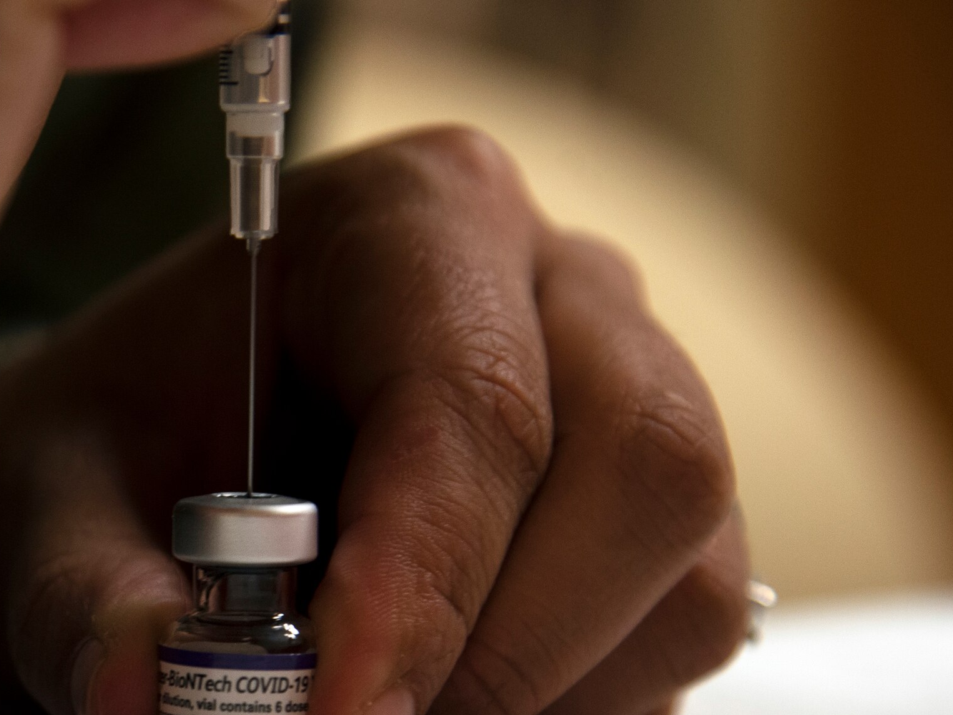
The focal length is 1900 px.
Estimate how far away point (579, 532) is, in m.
0.192
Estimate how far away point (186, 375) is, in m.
0.219
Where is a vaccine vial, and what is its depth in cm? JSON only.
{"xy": [239, 665], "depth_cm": 17.2}
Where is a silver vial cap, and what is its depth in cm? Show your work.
Pixel: (245, 530)
Edges: (174, 529), (316, 532)
Apparent size = √((316 - 174)² + (532 - 529)²) = 142 px
Physical size ≈ 1.3 cm
Depth = focal length × physical size / apparent size = 1900 × 1.3 / 142 = 17.4 cm
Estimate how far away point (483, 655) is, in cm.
19.1
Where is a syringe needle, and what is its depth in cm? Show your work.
Pixel: (252, 364)
Edges: (250, 494), (252, 237)
Apparent size = √((252 - 250)² + (494 - 237)²) = 257 px
Physical size ≈ 2.6 cm
Depth = focal length × physical size / apparent size = 1900 × 2.6 / 257 = 19.2 cm
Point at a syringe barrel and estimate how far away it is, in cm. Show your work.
Pixel: (255, 124)
Edges: (250, 237), (285, 4)
Apparent size = √((285 - 250)² + (237 - 4)²) = 236 px
Physical size ≈ 2.4 cm
Depth = focal length × physical size / apparent size = 1900 × 2.4 / 236 = 19.3 cm
